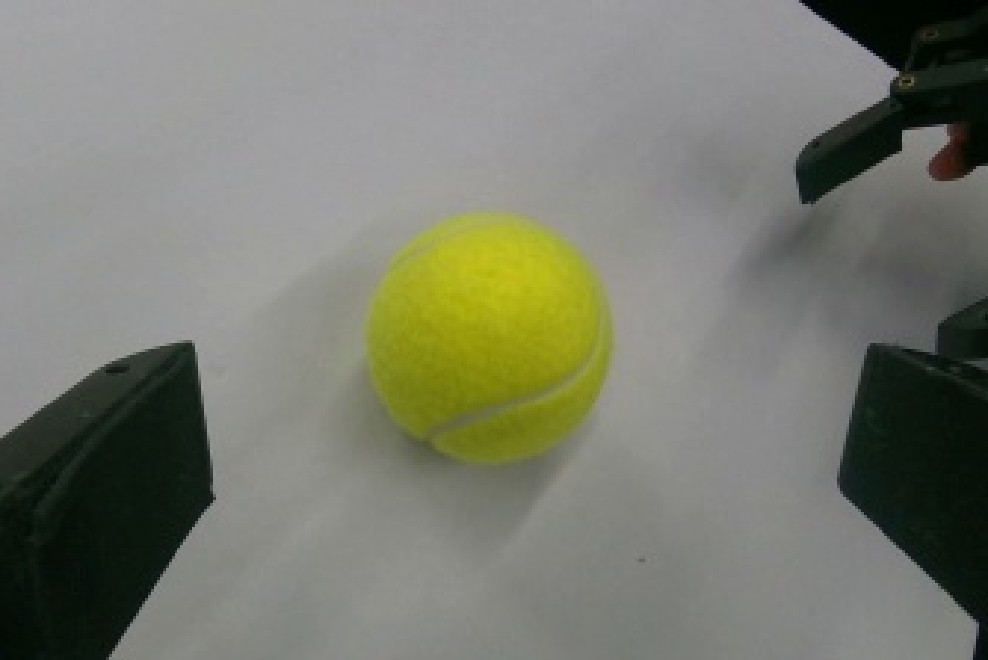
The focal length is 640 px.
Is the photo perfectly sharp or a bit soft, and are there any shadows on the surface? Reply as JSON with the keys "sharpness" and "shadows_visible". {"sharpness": "a bit soft", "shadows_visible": true}
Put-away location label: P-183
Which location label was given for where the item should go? The item should go to location P-183.
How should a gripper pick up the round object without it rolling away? Centre the jaws on either side of it and close them slowly and evenly, with a gentle but firm squeeze.
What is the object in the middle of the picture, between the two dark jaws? A yellow tennis ball
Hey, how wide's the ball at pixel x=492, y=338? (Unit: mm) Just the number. 62
